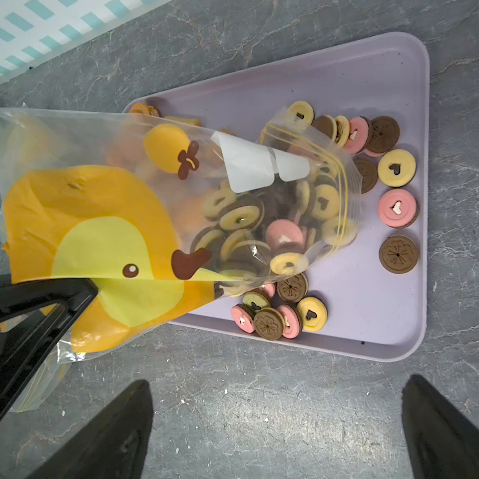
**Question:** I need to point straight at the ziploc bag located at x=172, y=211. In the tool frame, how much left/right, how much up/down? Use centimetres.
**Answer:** left 5.9; up 3.1

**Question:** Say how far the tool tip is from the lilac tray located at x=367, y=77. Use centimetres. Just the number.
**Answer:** 27.9

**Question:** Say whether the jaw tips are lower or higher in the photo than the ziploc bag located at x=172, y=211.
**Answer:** lower

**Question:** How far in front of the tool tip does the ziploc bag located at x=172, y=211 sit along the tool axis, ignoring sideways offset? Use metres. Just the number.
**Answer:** 0.088

